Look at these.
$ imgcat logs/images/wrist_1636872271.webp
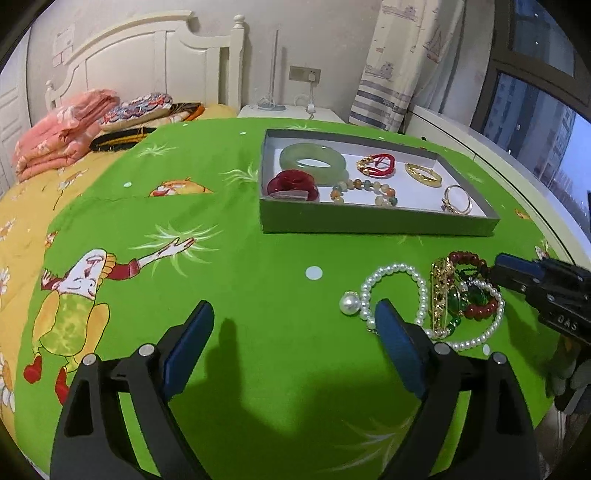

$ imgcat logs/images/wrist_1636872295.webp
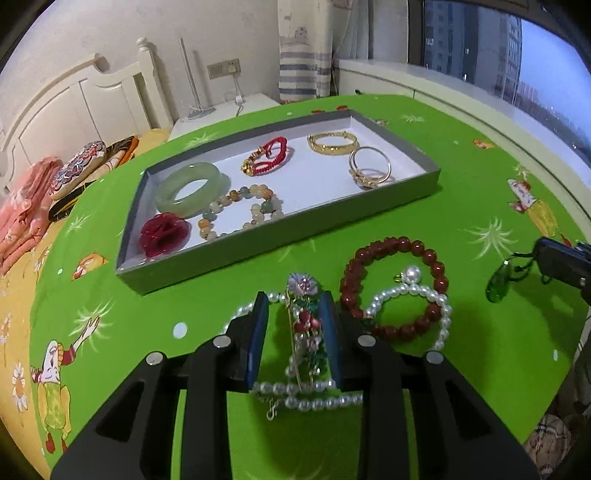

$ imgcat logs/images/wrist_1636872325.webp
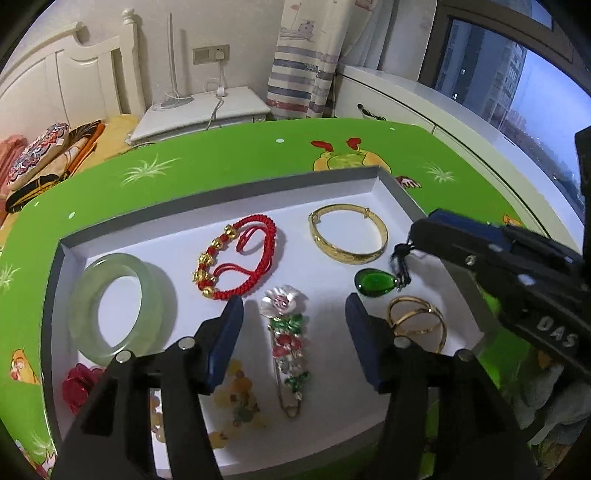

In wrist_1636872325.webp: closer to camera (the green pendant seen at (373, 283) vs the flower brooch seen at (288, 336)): flower brooch
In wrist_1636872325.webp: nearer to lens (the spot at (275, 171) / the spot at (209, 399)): spot at (209, 399)
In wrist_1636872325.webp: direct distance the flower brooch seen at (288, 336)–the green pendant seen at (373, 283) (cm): 7
